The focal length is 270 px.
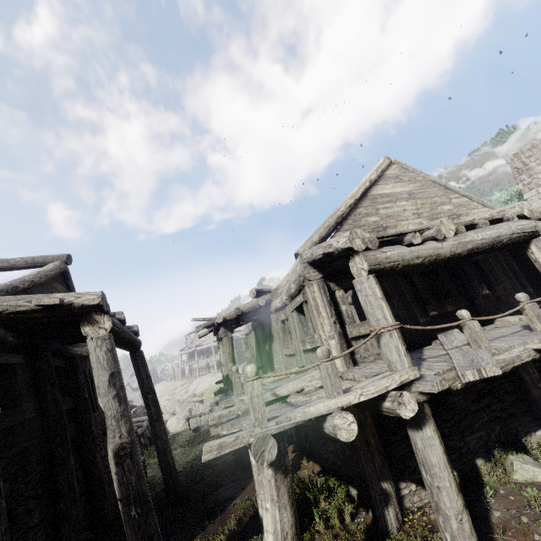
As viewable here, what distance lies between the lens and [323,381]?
4.02m

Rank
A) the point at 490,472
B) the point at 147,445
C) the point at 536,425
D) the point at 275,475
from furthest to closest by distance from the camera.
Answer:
the point at 147,445, the point at 536,425, the point at 490,472, the point at 275,475

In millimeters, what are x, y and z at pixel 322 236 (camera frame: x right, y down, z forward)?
(1513, -997, 7875)

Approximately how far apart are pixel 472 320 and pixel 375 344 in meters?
2.33

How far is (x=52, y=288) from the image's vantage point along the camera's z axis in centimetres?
902

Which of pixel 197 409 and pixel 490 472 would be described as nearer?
pixel 490 472

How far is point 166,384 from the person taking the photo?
50.4m

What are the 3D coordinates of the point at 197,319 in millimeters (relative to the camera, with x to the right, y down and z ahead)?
(-3134, 2119, 11594)

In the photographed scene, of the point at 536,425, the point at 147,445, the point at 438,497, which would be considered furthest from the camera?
the point at 147,445

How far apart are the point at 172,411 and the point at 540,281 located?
4655cm

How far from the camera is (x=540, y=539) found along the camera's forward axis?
13.9 ft

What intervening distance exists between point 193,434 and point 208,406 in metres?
4.57

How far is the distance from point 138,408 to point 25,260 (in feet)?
99.9

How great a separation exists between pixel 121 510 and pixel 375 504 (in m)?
4.62

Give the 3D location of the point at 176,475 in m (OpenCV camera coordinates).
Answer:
(-2.96, 6.45, 8.51)

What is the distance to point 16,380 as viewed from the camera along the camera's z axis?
5.86 metres

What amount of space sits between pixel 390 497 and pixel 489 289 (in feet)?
21.1

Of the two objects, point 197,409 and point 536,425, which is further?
point 197,409

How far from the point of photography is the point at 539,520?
4488 millimetres

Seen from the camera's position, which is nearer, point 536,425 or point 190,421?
point 536,425

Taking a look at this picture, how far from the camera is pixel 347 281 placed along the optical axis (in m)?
7.25

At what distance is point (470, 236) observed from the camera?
5.74 m

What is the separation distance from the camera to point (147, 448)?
23.9m
